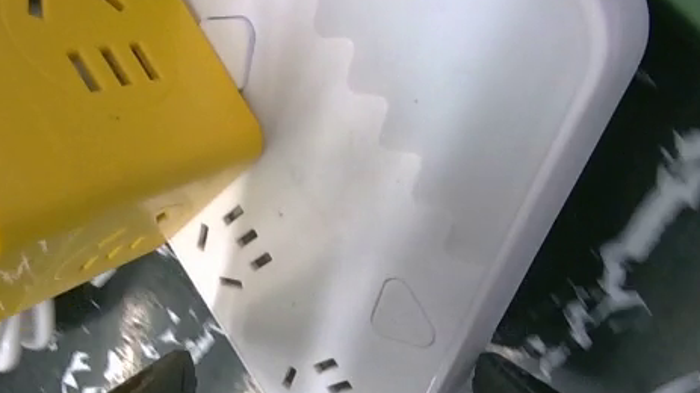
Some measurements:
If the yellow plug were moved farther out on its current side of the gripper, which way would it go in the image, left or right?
left

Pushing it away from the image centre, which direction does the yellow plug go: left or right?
left

